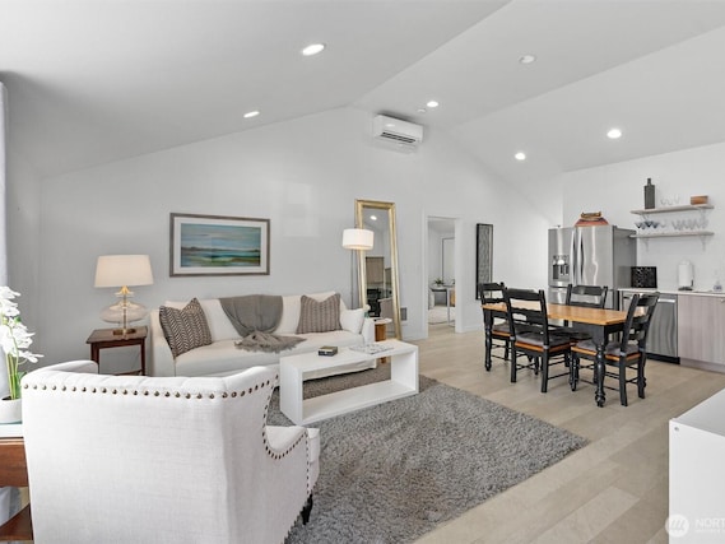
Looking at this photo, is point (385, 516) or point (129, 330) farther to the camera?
point (129, 330)

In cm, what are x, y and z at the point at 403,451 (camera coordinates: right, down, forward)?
(26, 114, 252)

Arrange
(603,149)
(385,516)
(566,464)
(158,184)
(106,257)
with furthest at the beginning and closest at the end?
(603,149), (158,184), (106,257), (566,464), (385,516)

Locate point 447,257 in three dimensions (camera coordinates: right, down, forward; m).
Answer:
(2.19, -0.36, 10.03)

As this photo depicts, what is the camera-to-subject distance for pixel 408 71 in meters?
4.44

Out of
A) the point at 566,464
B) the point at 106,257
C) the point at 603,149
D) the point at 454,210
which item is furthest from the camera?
the point at 454,210

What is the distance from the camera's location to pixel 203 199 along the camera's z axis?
447cm

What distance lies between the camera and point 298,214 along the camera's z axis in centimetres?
506

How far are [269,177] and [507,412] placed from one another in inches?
144

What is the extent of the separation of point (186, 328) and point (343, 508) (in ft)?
8.06

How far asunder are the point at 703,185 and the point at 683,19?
2.42m

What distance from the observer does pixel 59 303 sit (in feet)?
12.5

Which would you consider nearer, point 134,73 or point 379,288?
point 134,73

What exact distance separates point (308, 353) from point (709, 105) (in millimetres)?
4933

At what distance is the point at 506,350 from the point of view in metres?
4.47

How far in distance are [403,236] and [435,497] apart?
429 centimetres

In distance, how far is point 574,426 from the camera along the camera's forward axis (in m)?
2.87

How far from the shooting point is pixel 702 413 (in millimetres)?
1101

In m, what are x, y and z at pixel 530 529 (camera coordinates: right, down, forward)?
(0.77, 1.18, 1.80)

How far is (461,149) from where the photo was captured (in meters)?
6.65

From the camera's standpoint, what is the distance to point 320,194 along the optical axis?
5231 mm

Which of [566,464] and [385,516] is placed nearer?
[385,516]

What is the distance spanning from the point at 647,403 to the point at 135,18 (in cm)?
430
